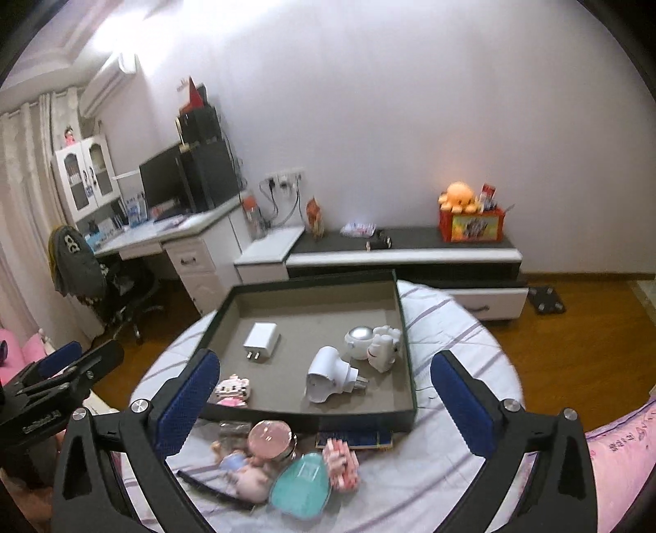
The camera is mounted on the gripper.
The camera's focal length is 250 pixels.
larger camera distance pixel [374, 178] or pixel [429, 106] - pixel [374, 178]
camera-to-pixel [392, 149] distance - 114.7 centimetres
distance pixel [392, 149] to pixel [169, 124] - 149.3 centimetres
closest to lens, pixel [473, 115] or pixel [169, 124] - pixel [473, 115]
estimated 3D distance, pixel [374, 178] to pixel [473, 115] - 66.9 centimetres
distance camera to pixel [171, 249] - 114.9 centimetres
